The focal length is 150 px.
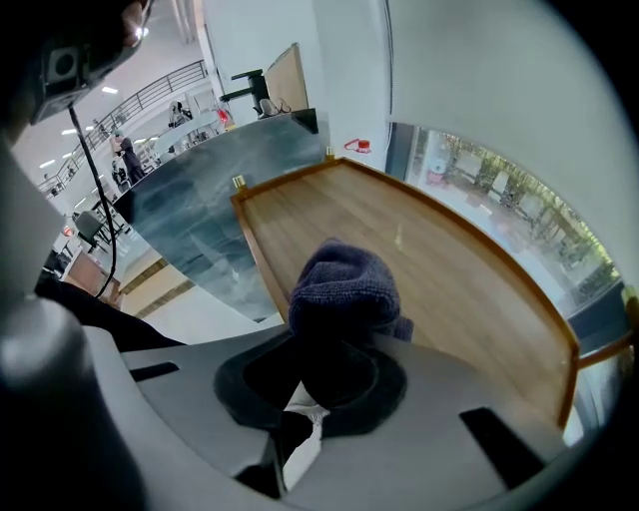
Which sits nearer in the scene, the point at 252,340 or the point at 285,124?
the point at 252,340

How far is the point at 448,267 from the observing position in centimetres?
15.0

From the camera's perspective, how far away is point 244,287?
53.9cm

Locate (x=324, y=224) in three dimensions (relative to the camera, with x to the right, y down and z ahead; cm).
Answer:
(1.3, -3.9, 21.8)

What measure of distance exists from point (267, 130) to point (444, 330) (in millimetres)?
435

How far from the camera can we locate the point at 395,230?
0.650ft

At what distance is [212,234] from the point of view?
1.143 ft

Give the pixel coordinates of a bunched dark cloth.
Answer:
(343, 283)

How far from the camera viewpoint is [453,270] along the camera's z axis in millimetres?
147

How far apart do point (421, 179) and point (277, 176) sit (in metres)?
0.72

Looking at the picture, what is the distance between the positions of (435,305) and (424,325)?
2.7cm

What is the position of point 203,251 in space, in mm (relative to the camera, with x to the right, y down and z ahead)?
(-313, 1, 360)

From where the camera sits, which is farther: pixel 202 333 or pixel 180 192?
pixel 202 333

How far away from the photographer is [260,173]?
318 mm

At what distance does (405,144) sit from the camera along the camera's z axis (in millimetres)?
435

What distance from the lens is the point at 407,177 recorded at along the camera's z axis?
565mm

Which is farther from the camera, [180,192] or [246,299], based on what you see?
[246,299]

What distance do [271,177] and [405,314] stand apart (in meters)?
0.38
